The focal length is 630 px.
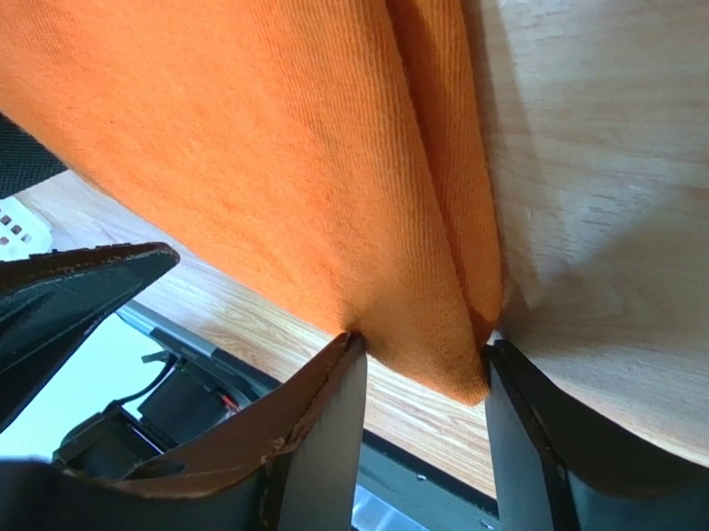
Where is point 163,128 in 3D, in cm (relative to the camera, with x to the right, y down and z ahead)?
(-3.9, -2.9, 13.6)

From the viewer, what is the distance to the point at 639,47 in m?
0.07

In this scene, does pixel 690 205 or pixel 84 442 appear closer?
pixel 690 205

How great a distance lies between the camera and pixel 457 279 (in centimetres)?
11.4

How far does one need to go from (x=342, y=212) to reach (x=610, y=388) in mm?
67

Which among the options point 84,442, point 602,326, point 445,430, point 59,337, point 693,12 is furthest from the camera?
point 84,442

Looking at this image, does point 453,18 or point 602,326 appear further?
point 602,326

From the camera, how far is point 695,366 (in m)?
0.10

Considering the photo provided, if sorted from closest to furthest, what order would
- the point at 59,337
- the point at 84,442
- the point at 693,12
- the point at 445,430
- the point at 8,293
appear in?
1. the point at 693,12
2. the point at 8,293
3. the point at 59,337
4. the point at 445,430
5. the point at 84,442

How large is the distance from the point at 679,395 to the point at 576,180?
0.05 m

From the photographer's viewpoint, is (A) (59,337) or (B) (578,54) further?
(A) (59,337)

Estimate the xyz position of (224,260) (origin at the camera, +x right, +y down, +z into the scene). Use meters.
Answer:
(-0.034, -0.001, 0.174)

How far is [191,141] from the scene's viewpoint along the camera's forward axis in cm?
13.3

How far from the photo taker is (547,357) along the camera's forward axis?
0.442ft

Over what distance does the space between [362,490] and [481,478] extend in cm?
27.1

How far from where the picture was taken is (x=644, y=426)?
12.9cm

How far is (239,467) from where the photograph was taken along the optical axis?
0.247ft

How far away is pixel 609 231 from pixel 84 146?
142 millimetres

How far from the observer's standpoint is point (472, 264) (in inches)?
4.42

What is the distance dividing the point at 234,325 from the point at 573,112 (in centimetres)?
30.6

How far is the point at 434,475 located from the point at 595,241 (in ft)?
0.84

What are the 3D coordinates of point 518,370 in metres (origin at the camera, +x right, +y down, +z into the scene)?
(0.030, 0.019, 0.111)

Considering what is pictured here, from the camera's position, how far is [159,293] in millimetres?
463
